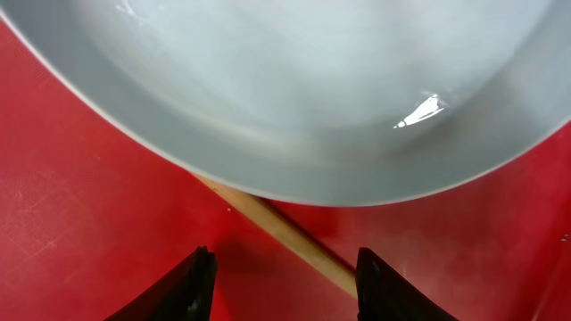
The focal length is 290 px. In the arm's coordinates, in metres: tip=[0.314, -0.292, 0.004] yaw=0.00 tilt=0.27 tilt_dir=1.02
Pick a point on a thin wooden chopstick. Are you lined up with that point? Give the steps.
Thin wooden chopstick: pixel (285, 234)
Going straight down, the gripper lands at: (279, 247)
Error right in the image ≈ 0.002 m
Error up in the image ≈ 0.005 m
Image right, in the arm's axes = (cos(yaw), sin(yaw)) = (cos(0.00), sin(0.00)) = (1.000, 0.000)
Image up, in the arm's axes = (-sin(yaw), cos(yaw)) = (0.000, 1.000)
Move = error right × image right + error up × image up = 0.002 × (1.000, 0.000) + 0.005 × (0.000, 1.000) = (0.002, 0.005) m
New position = tip + move = (0.314, -0.292) + (0.002, 0.005) = (0.316, -0.287) m
Distance to move = √(0.002² + 0.005²) = 0.005 m
Lined up (within 0.02 m)? 0.005 < 0.02, so yes
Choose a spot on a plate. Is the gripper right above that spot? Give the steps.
Plate: pixel (294, 89)
Going straight down, the gripper lands at: (279, 247)
Error right in the image ≈ 0.005 m
Error up in the image ≈ 0.056 m
Image right, in the arm's axes = (cos(yaw), sin(yaw)) = (cos(0.00), sin(0.00)) = (1.000, 0.000)
Image up, in the arm's axes = (-sin(yaw), cos(yaw)) = (0.000, 1.000)
Move = error right × image right + error up × image up = 0.005 × (1.000, 0.000) + 0.056 × (0.000, 1.000) = (0.005, 0.056) m
New position = tip + move = (0.314, -0.292) + (0.005, 0.056) = (0.319, -0.236) m
Distance to move = √(0.005² + 0.056²) = 0.056 m
Lined up (within 0.02 m)? 0.056 ≥ 0.02, so no
